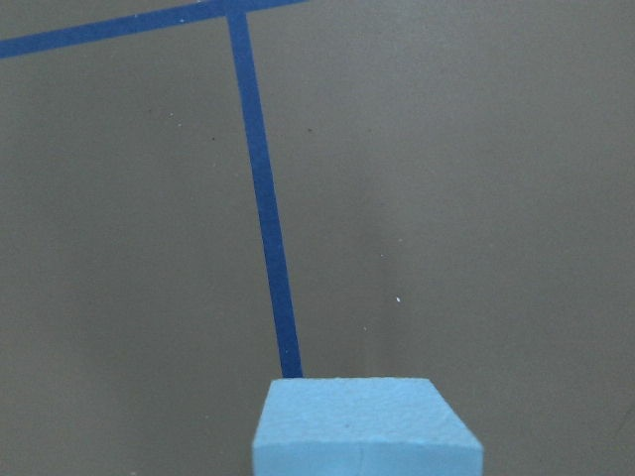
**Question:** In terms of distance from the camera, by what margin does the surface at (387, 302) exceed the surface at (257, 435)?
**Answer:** 132 millimetres

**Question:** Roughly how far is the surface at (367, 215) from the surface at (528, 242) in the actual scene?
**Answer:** 80 millimetres

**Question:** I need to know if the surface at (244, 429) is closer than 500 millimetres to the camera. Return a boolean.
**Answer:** true

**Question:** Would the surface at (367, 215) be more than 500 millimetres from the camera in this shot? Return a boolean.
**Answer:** false

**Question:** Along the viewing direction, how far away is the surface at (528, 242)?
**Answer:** 227 millimetres

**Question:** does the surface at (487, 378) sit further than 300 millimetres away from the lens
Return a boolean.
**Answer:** false

